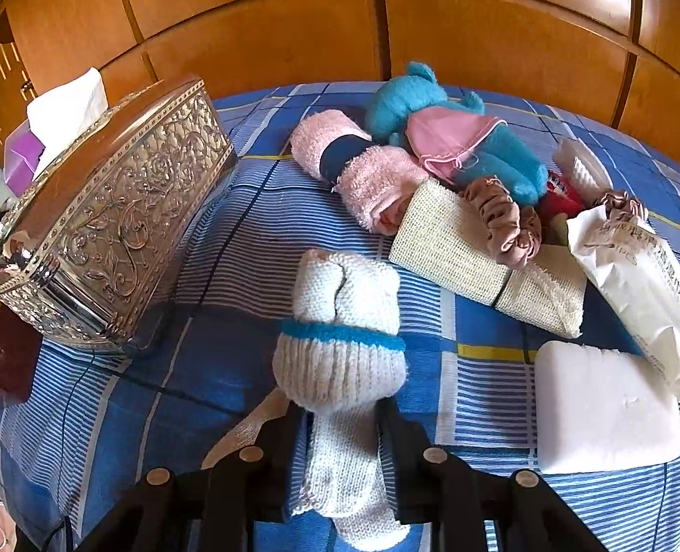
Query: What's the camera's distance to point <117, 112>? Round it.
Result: 12 cm
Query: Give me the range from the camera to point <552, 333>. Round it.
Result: 13 cm
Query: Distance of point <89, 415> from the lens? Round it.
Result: 12 cm
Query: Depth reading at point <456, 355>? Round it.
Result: 13 cm
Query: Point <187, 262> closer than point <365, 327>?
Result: No
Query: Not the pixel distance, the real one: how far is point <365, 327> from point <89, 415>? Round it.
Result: 16 cm
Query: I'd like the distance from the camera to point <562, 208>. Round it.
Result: 13 cm
